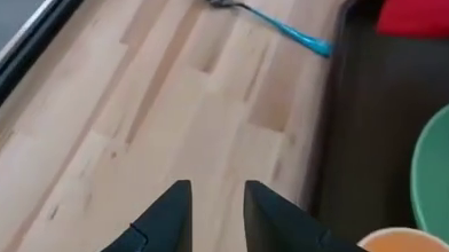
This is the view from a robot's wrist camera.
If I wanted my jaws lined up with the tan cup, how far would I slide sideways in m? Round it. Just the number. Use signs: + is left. -0.13
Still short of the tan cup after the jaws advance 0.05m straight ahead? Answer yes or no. yes
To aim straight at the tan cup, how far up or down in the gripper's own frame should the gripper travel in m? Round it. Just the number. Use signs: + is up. -0.09
